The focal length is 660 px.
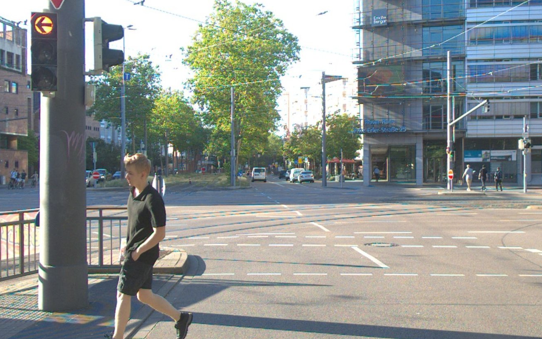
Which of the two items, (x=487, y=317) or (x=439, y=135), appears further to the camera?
(x=439, y=135)

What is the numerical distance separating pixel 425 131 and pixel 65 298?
187ft

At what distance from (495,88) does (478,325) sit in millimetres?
56271

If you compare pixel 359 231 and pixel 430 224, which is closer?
pixel 359 231

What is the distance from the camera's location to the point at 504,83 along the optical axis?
59063 millimetres

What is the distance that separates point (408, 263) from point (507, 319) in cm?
432

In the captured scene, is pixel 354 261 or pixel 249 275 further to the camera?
pixel 354 261

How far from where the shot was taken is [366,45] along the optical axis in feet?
212

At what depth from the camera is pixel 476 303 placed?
312 inches

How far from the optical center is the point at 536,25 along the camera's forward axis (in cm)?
5863

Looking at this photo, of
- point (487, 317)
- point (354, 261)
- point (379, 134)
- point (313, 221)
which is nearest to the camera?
point (487, 317)

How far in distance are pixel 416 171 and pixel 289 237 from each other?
48.7 m

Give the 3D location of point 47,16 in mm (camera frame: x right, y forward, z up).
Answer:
(-2378, 7184, 1552)

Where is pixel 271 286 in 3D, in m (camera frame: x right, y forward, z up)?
(0.00, 8.93, -1.50)

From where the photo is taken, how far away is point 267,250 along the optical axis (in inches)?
515

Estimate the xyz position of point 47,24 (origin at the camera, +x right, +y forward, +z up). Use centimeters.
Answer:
(-240, 724, 149)

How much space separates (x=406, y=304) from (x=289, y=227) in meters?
10.8

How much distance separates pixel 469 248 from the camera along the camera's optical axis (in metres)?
13.4

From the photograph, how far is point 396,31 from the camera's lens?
207 feet

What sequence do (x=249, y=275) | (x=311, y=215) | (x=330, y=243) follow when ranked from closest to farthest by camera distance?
(x=249, y=275)
(x=330, y=243)
(x=311, y=215)

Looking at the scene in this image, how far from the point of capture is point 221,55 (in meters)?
67.3

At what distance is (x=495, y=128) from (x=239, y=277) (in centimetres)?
5393

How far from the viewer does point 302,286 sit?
29.4 feet
